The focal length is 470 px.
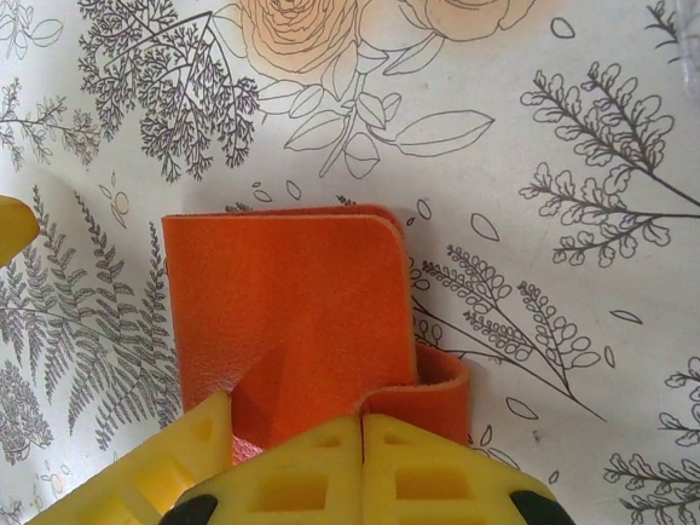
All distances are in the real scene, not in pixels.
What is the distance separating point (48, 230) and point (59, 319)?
1.41 inches

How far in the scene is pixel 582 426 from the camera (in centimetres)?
8.8

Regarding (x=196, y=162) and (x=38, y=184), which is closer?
(x=196, y=162)

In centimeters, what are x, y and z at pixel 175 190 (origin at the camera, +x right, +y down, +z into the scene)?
(-5.1, -2.1, 13.9)

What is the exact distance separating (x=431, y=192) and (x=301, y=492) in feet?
0.199

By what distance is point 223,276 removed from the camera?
11.5 cm

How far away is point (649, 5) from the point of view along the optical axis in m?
0.073

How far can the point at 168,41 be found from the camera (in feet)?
0.432

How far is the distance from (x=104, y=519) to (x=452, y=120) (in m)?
0.099

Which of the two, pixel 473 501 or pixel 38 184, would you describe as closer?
pixel 473 501

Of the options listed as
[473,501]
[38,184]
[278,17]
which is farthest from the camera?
[38,184]

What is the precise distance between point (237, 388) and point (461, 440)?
57 millimetres

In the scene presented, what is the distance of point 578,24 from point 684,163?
29 millimetres

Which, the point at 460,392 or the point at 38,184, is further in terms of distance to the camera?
the point at 38,184

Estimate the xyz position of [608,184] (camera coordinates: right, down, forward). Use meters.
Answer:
(0.044, -0.013, 0.080)

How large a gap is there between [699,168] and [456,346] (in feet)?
0.174

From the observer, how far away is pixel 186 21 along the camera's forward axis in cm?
12.7

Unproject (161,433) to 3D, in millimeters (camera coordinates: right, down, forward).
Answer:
(-41, 37, 103)

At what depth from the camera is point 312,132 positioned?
111 millimetres

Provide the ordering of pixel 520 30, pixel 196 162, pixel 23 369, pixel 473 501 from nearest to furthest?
pixel 473 501 < pixel 520 30 < pixel 196 162 < pixel 23 369

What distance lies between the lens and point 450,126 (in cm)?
9.3

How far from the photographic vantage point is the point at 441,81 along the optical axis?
0.303 feet

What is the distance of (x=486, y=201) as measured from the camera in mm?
91
